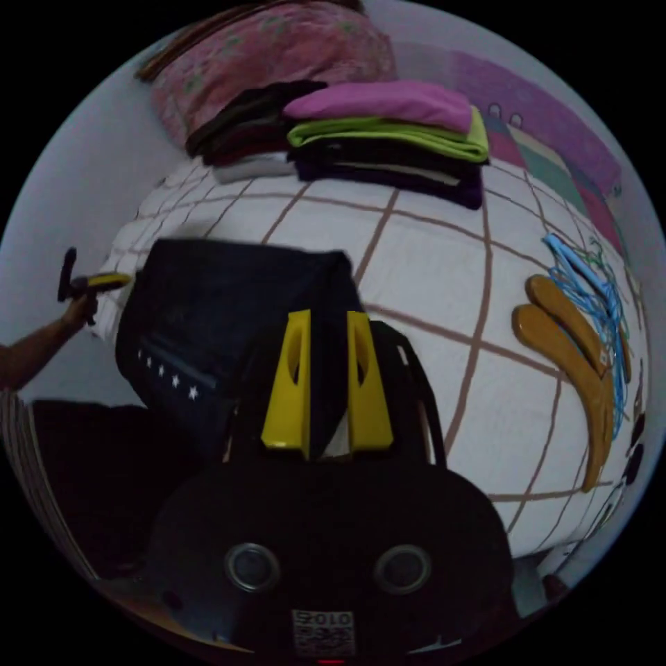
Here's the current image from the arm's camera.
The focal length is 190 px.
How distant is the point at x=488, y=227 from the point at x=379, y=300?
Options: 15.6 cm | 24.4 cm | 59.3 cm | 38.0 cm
38.0 cm
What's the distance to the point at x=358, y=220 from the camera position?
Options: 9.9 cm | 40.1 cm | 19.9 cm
40.1 cm
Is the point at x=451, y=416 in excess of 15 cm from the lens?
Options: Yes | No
Yes
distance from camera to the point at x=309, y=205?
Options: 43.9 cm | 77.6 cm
43.9 cm
